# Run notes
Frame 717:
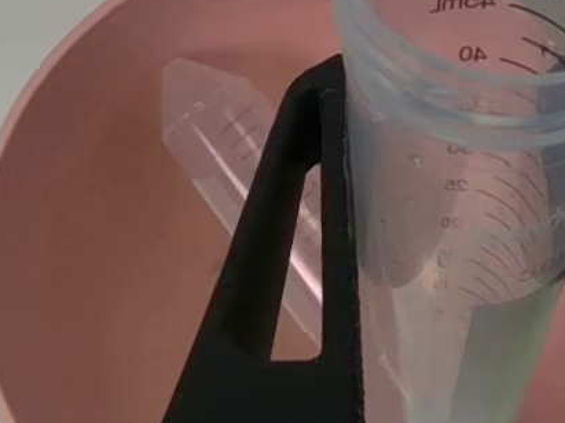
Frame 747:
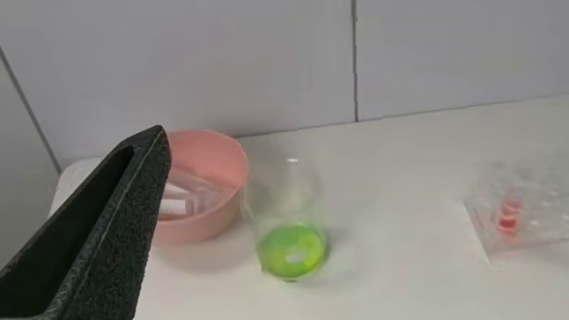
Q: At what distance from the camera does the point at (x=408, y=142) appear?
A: 29.2 inches
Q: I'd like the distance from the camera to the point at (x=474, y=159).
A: 27.8 inches
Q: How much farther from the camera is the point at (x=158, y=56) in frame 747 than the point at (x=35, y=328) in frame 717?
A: 18.8 inches
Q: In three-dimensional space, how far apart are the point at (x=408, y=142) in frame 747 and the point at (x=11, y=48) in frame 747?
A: 19.0 inches
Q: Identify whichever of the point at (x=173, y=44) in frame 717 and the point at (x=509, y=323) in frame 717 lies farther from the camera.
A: the point at (x=173, y=44) in frame 717
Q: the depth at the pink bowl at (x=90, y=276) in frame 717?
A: 9.3 inches
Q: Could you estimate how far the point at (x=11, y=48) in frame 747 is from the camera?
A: 26.1 inches
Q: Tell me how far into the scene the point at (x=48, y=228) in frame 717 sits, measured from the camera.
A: 8.7 inches
